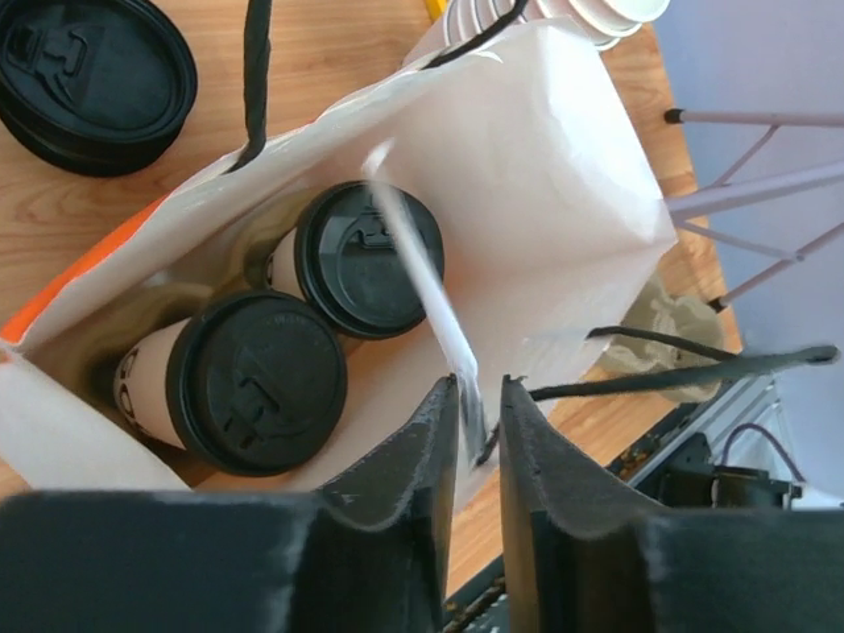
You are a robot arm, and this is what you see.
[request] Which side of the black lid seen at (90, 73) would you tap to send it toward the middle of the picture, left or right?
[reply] left
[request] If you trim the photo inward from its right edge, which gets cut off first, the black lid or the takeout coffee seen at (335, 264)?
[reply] the takeout coffee
